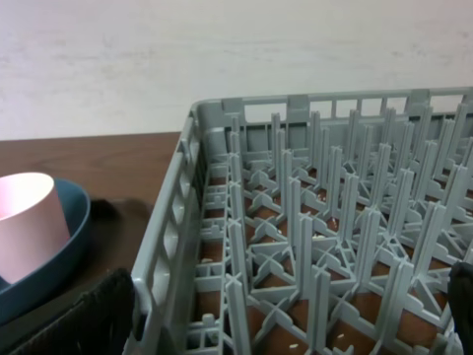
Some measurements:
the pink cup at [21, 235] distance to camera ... 25.4 cm
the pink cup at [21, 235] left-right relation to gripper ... Left
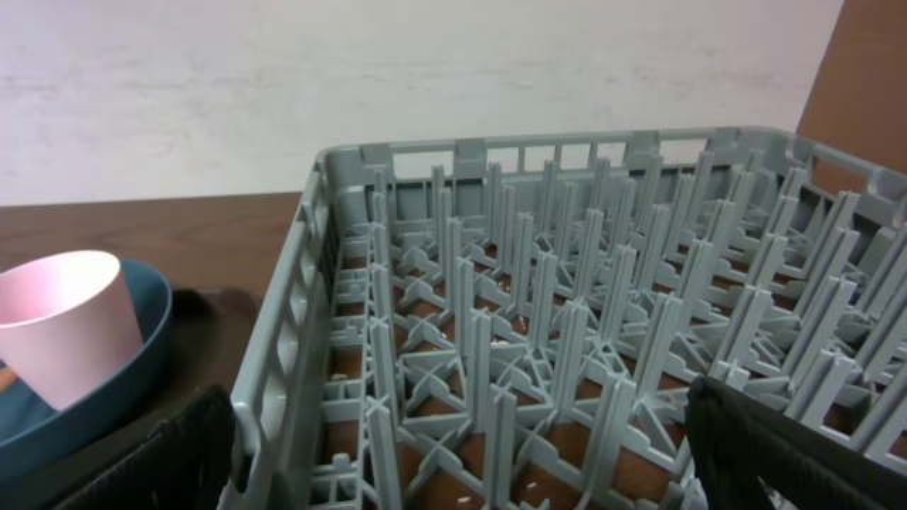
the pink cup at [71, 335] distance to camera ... 25.3 cm
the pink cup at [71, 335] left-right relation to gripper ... Left
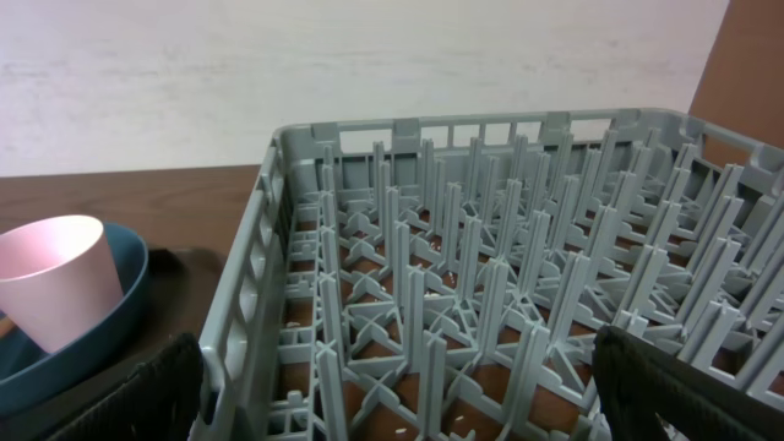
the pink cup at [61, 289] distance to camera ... 25.3 cm
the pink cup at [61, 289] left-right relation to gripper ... Left
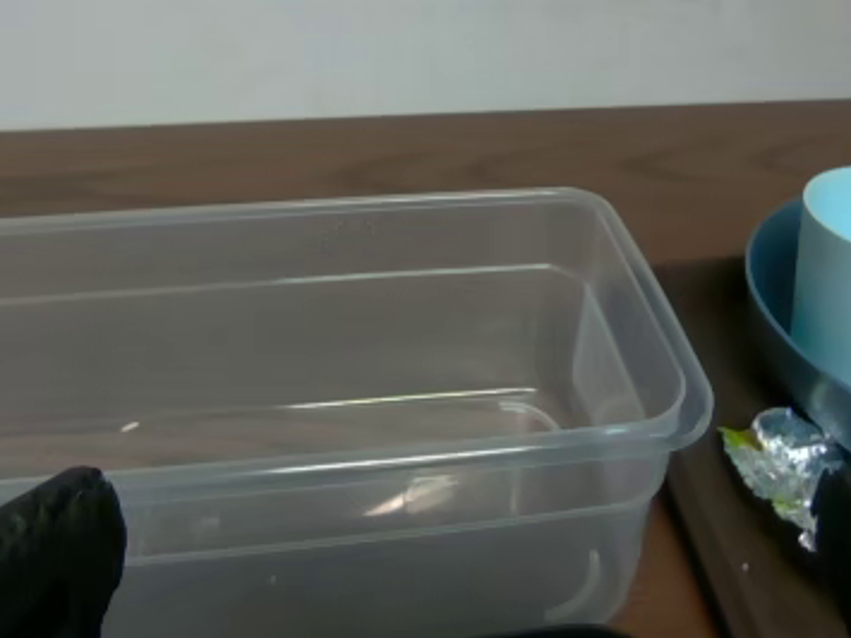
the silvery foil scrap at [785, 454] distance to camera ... 29.0 cm
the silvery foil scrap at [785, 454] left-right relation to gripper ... Right
